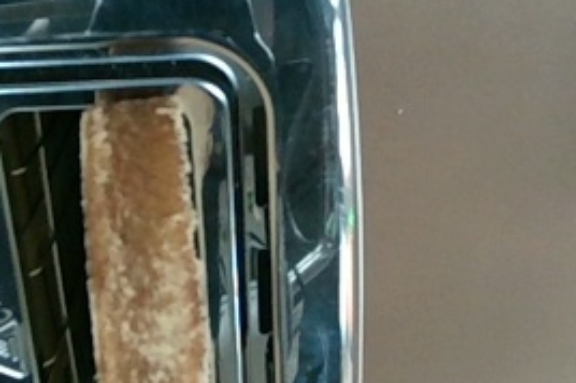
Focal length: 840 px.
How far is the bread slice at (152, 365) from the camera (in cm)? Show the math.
Actual span ≈ 1.6 cm
Endpoints: (98, 370), (211, 361)
Span in the image = √((211 - 98)² + (370 - 361)²) = 113 px
Depth = focal length × actual span / span in the image = 840 × 1.6 / 113 = 11.9 cm
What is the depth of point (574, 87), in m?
0.35
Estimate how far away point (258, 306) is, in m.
0.17
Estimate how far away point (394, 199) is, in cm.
36.6
